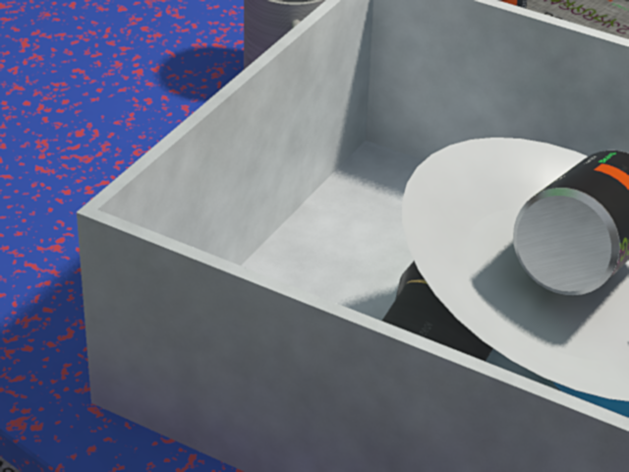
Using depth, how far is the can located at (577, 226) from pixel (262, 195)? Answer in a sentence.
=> As the crow flies, the can located at (577, 226) to pixel (262, 195) is 30.0 centimeters.
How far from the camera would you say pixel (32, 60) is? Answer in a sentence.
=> The picture puts pixel (32, 60) at a depth of 151.3 centimeters.
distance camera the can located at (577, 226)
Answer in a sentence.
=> In camera coordinates, the can located at (577, 226) has a depth of 105.8 centimeters.
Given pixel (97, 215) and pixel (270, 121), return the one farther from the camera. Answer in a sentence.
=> Of the two, pixel (97, 215) and pixel (270, 121), the farther is pixel (270, 121).
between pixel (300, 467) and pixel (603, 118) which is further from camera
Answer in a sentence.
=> Of pixel (300, 467) and pixel (603, 118), the more remote from the camera is pixel (603, 118).
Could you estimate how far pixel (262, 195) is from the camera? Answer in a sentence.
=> Pixel (262, 195) appears at a camera distance of 126.9 centimeters.
